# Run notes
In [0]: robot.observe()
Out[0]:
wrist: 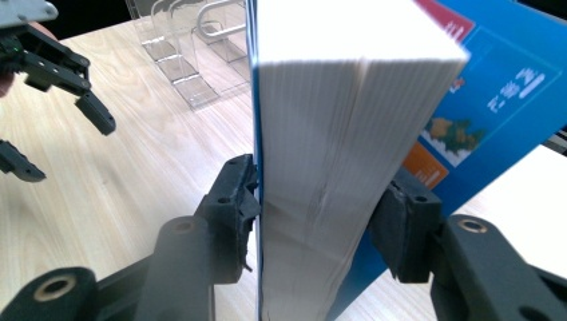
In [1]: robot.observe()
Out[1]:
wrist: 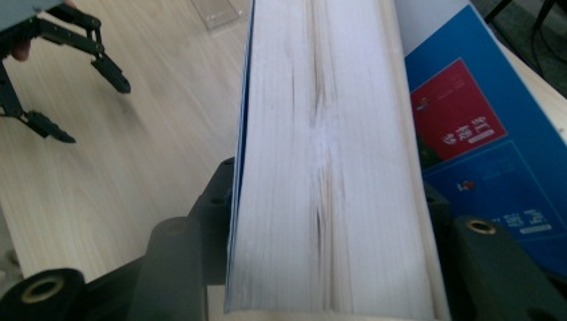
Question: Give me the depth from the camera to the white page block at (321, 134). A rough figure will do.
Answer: 3 inches.

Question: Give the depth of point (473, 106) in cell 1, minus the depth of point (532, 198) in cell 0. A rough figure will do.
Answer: -9 inches.

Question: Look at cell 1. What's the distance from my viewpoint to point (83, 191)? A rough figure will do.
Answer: 12 inches.

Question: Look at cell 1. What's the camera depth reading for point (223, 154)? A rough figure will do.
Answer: 13 inches.

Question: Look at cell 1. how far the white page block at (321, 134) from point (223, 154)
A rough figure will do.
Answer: 10 inches.

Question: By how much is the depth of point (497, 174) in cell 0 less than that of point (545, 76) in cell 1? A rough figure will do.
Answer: 37 inches.

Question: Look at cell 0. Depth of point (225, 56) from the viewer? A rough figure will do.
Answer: 20 inches.

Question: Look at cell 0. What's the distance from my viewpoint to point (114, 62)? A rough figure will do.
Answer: 20 inches.

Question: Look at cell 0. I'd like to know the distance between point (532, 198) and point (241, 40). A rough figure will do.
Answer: 20 inches.

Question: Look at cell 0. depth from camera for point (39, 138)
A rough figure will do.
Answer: 15 inches.

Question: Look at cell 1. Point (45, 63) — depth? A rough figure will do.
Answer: 14 inches.

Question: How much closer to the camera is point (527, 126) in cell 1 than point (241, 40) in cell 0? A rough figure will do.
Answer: 19 inches.

